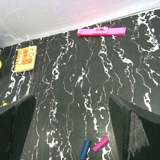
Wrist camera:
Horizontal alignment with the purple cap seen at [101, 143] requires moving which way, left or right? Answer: The purple cap seen at [101, 143]? right.
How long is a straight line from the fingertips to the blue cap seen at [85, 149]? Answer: Close to 0.194 meters.
